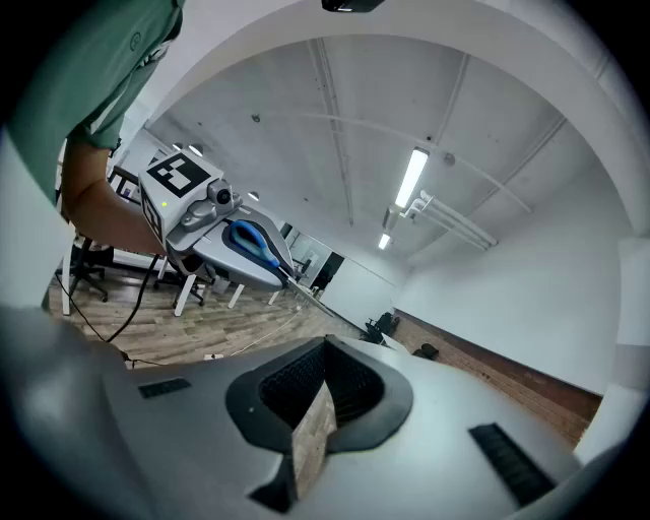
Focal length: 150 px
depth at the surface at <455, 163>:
4.6 ft
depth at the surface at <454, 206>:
6.5 ft
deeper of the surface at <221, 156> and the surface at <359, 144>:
the surface at <221, 156>
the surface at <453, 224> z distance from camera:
6.0 ft
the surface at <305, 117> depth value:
6.7 ft
